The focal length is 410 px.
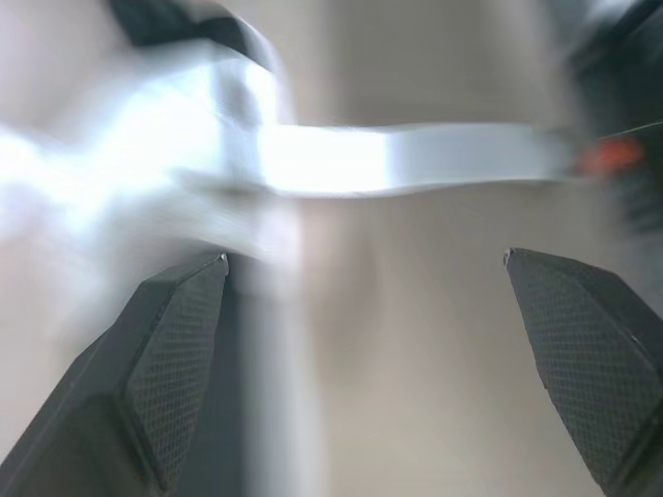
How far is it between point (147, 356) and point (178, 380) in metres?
0.011

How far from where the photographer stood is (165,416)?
6.5 centimetres

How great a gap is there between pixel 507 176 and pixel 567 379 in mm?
115

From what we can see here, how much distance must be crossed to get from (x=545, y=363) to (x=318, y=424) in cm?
11.0

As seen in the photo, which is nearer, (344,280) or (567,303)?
(567,303)

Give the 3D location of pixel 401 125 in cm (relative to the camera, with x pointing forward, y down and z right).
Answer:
(19.1, -5.5, 3.1)

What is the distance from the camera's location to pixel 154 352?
0.063 m

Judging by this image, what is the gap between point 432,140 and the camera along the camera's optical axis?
18.4 cm

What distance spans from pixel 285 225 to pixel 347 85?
0.249 ft

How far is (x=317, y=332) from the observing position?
0.180 m

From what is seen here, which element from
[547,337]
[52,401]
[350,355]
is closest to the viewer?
[52,401]

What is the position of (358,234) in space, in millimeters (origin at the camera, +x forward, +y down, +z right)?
(185, -5, 11)

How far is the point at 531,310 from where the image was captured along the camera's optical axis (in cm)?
9.0

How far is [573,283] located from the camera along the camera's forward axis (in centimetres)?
7.4

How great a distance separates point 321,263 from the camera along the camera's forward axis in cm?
18.6

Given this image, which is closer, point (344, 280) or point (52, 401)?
point (52, 401)

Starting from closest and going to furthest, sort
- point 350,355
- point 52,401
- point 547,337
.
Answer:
point 52,401
point 547,337
point 350,355

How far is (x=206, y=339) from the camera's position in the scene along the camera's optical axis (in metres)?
0.086

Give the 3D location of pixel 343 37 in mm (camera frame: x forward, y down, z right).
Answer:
(209, -106, 4)

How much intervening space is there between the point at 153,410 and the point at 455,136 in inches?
6.43

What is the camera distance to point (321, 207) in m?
0.190

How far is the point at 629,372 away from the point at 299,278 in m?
0.139

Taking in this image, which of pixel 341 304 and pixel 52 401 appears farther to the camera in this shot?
pixel 341 304
